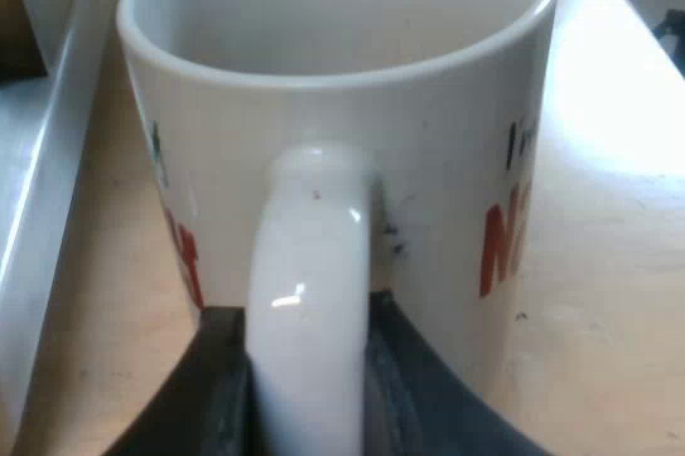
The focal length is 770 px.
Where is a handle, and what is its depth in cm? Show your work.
Location: (308, 292)
Edges: (248, 306), (367, 311)
Apparent span = √((367 - 248)² + (311 - 306)²) = 119 px
Real span ≈ 1.5 cm
Depth = focal length · real span / apparent span = 770 · 1.5 / 119 = 9.7 cm
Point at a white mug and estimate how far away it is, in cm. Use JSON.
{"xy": [299, 176], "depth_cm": 11.9}
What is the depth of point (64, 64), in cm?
28.8
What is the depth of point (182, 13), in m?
0.168
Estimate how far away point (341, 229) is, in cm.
10.8
